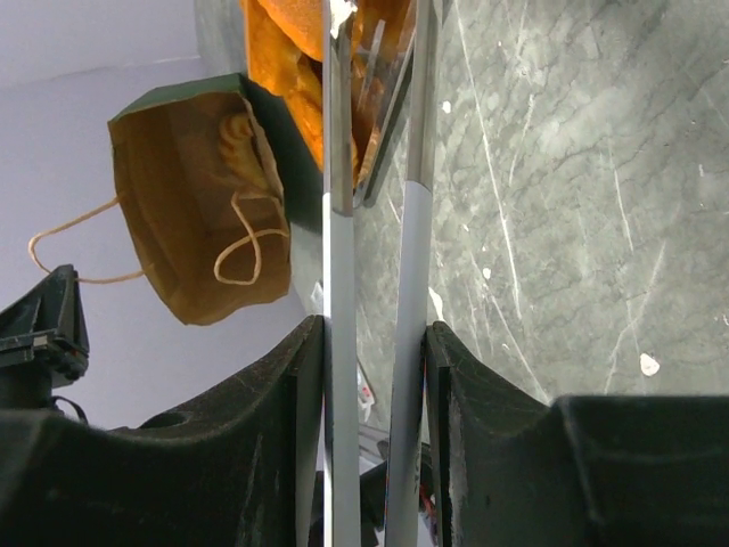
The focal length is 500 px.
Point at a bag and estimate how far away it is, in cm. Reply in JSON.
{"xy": [196, 176], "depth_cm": 65.1}
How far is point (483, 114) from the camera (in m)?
0.237
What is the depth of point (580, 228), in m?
0.208
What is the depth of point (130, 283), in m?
0.777
